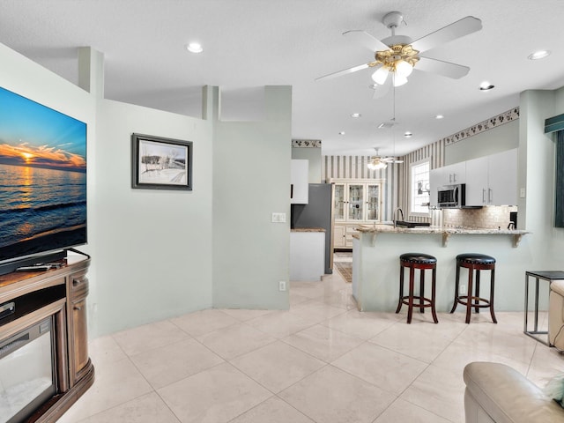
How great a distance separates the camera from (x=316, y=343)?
2.79 m

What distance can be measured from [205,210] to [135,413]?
2.18 m

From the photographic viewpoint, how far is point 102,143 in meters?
2.88

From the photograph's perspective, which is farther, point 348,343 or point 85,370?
point 348,343

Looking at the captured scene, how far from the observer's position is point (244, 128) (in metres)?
3.61

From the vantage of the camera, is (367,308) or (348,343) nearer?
(348,343)

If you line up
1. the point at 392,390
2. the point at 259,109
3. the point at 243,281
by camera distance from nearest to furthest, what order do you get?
the point at 392,390
the point at 243,281
the point at 259,109

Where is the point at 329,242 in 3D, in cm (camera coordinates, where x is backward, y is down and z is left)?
(-560, 59, -89)

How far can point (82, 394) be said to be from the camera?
2.01 metres

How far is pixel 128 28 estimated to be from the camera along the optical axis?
2.44 m

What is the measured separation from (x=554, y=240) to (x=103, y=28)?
5.27 meters

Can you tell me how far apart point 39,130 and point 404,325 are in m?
3.64

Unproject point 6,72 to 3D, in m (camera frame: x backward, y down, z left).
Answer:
(-1.93, -0.90, 1.79)

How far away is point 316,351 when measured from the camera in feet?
8.65

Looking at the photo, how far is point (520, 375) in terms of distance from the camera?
3.51 ft

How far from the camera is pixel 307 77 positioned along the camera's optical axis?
336 cm

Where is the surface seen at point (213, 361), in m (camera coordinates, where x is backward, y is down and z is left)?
(-2.45, 1.24, 0.56)

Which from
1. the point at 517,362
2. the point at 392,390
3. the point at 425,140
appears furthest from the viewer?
the point at 425,140

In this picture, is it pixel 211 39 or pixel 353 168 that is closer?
pixel 211 39

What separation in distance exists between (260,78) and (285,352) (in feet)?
9.49

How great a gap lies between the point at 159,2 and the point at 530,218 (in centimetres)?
448

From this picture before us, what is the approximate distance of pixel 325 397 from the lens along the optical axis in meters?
2.00

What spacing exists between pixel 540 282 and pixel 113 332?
191 inches
